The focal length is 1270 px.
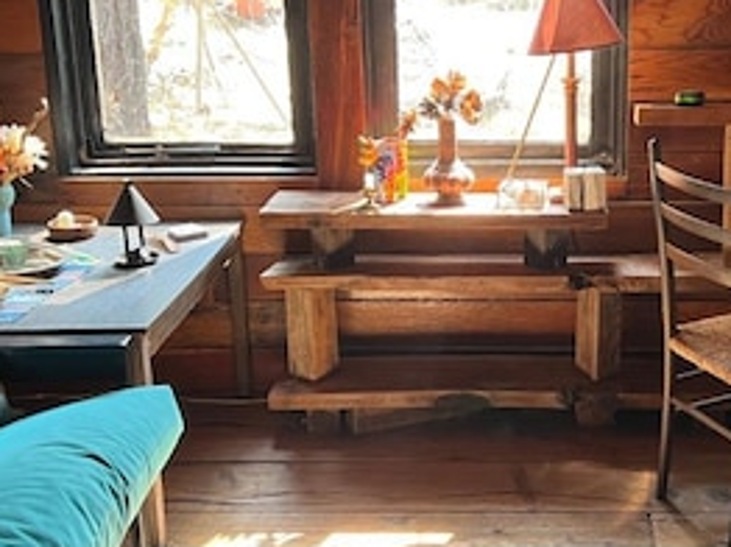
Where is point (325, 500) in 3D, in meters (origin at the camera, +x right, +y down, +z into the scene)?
(-0.09, 0.55, 3.07)

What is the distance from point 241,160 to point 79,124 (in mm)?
459

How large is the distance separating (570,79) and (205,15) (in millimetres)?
1024

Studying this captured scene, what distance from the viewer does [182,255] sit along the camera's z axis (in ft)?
10.4

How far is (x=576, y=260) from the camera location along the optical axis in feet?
11.1

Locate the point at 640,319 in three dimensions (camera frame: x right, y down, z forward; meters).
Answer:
(0.78, 0.13, 3.56)

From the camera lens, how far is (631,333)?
3586 mm

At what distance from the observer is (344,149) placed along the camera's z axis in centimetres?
351

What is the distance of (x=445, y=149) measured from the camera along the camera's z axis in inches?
133

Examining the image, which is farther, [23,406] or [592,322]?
[592,322]

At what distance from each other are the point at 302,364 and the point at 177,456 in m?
0.41

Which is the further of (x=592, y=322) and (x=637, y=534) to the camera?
(x=592, y=322)

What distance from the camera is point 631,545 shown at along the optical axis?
2.77 meters

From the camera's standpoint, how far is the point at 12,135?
334 centimetres

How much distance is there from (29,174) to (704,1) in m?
1.90

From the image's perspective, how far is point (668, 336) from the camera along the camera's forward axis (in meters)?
2.95

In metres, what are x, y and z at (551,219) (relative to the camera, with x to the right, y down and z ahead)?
(0.47, -0.14, 3.21)

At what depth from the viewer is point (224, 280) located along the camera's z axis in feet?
12.1

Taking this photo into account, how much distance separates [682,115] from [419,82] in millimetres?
736

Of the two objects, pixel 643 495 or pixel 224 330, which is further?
pixel 224 330

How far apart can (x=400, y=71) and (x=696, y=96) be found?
2.67 feet
